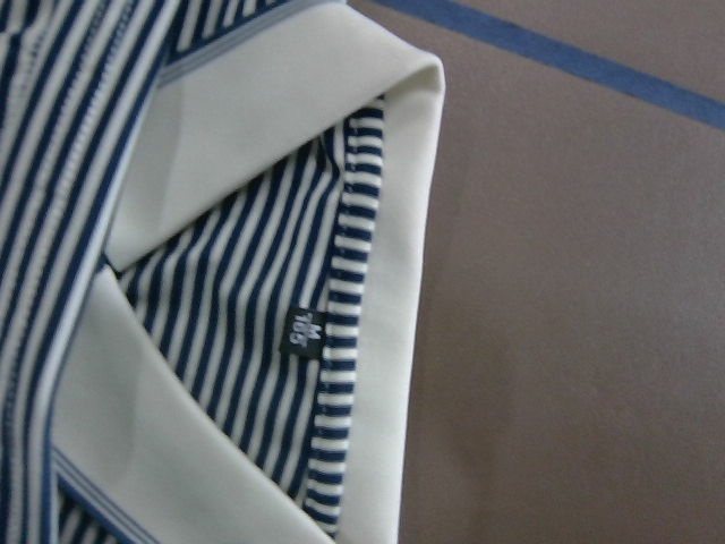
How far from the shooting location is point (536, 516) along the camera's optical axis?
0.600ft

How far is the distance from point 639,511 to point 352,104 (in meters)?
0.176

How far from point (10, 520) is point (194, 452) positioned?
0.051 metres

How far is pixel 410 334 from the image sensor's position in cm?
16.8

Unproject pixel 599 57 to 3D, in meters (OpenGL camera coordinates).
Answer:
(0.086, 0.078, -0.190)

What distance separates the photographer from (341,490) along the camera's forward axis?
0.515ft

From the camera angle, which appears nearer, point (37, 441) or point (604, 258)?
point (37, 441)

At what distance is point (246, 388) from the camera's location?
0.159 metres

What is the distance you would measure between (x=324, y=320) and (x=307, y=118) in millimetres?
61

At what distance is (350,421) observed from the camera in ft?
0.520

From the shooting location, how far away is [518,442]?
182 millimetres

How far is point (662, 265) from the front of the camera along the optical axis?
0.195 meters

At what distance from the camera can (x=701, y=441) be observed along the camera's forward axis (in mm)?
197

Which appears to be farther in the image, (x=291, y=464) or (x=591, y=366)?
(x=591, y=366)

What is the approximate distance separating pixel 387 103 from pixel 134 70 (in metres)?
0.075

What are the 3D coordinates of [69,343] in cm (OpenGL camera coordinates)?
(-8.2, -2.1, -14.6)

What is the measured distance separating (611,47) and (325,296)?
0.459 feet

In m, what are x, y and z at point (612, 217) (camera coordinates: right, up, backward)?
(0.091, 0.019, -0.191)

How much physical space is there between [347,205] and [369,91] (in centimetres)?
3.5

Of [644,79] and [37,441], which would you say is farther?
[644,79]

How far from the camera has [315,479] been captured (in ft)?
0.515
